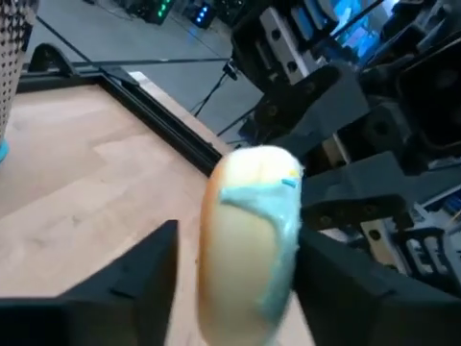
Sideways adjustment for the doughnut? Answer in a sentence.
Laterally, the doughnut lies away from the gripper tips by 0.3 cm right.
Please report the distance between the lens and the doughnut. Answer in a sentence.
The z-distance from the camera to the doughnut is 7.8 cm.
